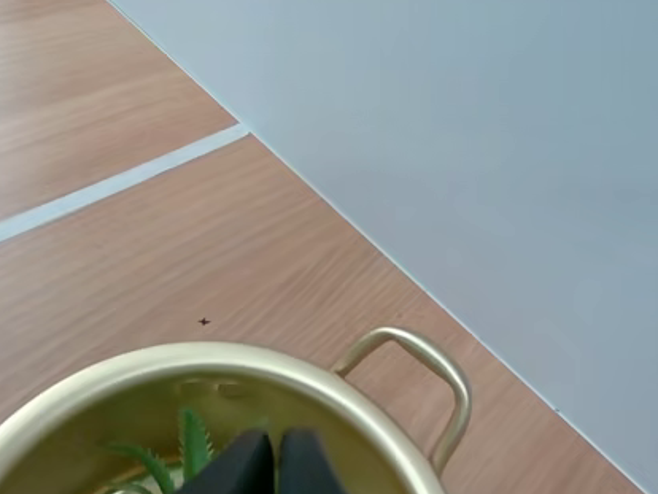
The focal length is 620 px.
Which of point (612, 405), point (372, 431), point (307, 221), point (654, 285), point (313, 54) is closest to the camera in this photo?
point (372, 431)

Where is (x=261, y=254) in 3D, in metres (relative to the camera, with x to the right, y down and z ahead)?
(-0.038, 0.005, 0.354)

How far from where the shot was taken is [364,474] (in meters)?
0.221

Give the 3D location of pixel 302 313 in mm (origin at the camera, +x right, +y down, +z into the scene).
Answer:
(-14, 37, 335)

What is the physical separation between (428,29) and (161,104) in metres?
0.207

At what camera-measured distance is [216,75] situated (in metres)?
0.422

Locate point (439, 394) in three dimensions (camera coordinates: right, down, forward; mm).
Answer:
(59, 78, 321)

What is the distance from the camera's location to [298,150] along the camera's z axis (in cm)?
39.6

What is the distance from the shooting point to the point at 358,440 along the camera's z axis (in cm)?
21.9

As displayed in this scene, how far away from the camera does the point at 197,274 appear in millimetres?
336

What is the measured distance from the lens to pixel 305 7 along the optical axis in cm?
33.2

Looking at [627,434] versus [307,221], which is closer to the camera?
[627,434]

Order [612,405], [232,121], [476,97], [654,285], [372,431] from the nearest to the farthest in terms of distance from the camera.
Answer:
[372,431], [654,285], [476,97], [612,405], [232,121]

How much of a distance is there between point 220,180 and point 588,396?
245mm

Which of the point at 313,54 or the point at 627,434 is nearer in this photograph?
the point at 627,434

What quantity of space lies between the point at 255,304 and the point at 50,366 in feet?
0.340

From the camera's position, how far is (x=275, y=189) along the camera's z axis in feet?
1.282

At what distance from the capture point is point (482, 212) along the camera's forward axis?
30.6 centimetres

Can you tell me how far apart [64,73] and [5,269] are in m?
0.162

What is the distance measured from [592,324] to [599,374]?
0.097 ft

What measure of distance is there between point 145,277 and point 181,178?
0.254ft

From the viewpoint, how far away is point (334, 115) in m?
0.355

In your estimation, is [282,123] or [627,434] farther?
[282,123]
